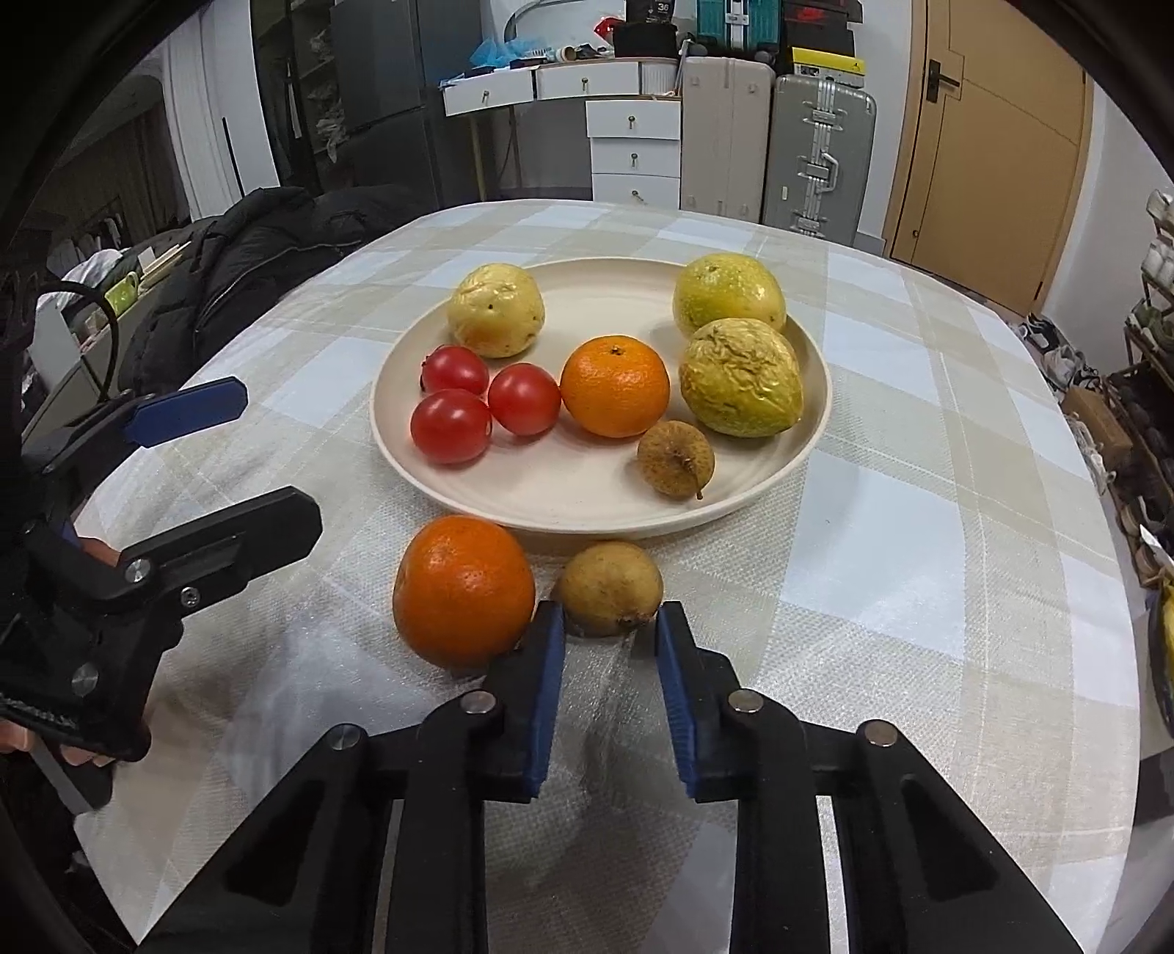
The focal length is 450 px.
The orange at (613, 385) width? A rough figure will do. 2 in or so.
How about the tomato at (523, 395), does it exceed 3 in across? no
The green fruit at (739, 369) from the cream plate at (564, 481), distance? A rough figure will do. Somewhere around 4 in.
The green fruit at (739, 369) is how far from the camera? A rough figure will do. It's about 7 in away.
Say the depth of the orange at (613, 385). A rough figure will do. Depth: 7 in.
